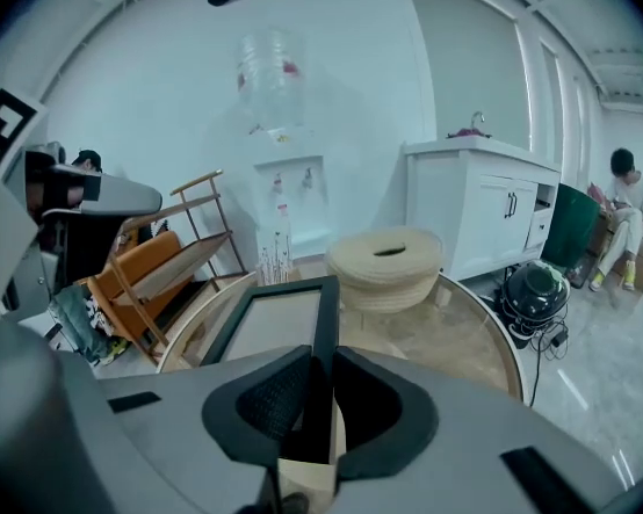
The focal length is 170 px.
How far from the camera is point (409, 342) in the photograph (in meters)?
0.274

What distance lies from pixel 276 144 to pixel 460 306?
2.213ft

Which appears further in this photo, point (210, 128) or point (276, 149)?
point (210, 128)

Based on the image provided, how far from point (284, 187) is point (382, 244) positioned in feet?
1.413

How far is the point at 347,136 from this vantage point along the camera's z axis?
0.841m

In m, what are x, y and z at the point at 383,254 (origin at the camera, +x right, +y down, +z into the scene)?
(0.114, -0.005, 0.312)

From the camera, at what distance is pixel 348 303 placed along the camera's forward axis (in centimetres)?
29.9

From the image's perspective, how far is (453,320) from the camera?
0.895ft

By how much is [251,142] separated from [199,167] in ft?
2.149

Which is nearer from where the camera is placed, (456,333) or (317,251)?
(456,333)

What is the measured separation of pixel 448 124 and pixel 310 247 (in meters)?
1.209

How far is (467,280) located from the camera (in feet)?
2.444

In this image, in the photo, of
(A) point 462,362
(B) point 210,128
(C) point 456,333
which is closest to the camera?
(A) point 462,362

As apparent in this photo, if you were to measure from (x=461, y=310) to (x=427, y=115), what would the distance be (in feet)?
3.671

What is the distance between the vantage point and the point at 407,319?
310 mm

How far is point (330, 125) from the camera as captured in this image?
2.674 ft

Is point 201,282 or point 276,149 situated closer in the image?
point 276,149

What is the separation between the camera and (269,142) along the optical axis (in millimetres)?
509

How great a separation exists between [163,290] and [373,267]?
64.3cm

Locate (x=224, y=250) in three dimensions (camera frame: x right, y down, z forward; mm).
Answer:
(-640, -48, 1074)

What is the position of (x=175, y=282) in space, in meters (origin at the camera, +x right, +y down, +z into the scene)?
(-0.519, 0.088, 0.518)

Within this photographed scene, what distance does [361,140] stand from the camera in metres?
0.853

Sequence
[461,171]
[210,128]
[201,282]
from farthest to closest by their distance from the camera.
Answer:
[201,282] → [210,128] → [461,171]
